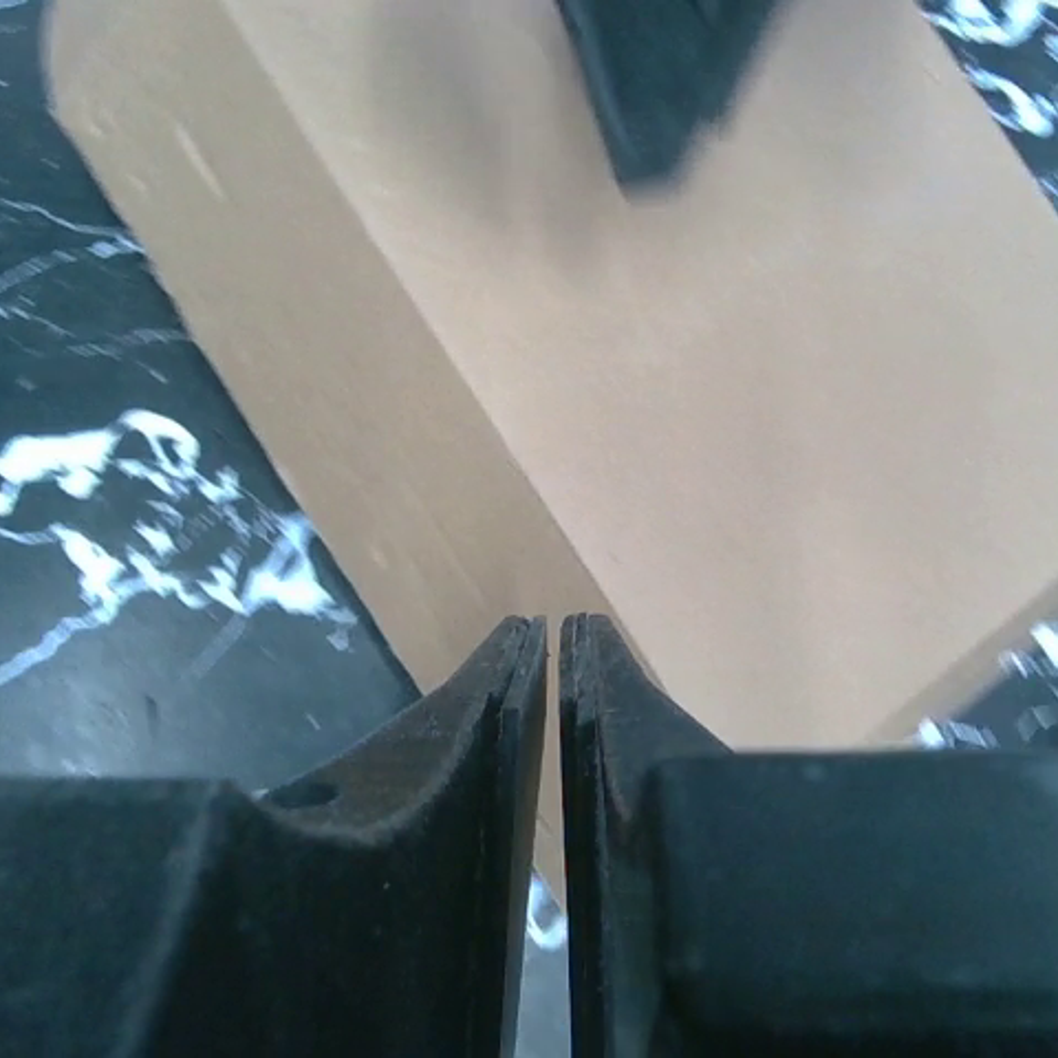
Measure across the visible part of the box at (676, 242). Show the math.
Real size ≈ 22.7 cm
Edges: (294, 490), (953, 64)
Apparent size = √((953 − 294)² + (490 − 64)²) = 785 px
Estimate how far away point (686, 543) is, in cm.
20.8
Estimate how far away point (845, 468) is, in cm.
22.2
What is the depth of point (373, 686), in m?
0.242
